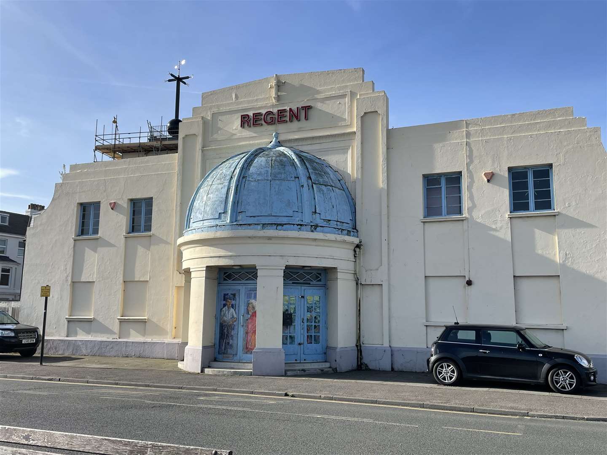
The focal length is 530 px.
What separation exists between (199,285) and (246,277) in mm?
1494

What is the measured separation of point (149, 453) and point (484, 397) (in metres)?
9.64

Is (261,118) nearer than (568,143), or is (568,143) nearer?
(568,143)

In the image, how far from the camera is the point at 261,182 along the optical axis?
55.2ft

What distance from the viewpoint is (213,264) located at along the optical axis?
55.0ft

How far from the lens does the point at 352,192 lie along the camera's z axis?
728 inches

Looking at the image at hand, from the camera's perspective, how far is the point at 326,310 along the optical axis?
1723 cm

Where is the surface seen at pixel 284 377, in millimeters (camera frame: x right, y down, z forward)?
(-539, 4302, 15320)

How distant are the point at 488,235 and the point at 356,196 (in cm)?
449

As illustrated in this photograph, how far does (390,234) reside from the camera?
58.1 feet

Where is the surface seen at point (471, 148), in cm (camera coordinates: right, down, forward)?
(541, -253, 1717)

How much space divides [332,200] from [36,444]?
44.3 feet

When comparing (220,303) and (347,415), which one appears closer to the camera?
(347,415)

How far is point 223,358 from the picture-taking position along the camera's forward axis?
1680cm

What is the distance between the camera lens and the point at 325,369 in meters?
16.3

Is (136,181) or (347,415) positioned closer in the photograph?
(347,415)

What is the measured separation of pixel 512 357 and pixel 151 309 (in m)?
13.4

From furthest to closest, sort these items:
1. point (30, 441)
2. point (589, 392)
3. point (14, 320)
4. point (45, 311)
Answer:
point (14, 320) > point (45, 311) > point (589, 392) > point (30, 441)

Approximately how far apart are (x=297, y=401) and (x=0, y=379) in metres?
8.87

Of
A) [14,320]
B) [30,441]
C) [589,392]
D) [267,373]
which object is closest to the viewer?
[30,441]

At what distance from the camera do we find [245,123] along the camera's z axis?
807 inches

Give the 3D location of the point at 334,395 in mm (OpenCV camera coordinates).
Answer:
(714, 3817, 12125)

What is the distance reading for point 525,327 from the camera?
1577 centimetres
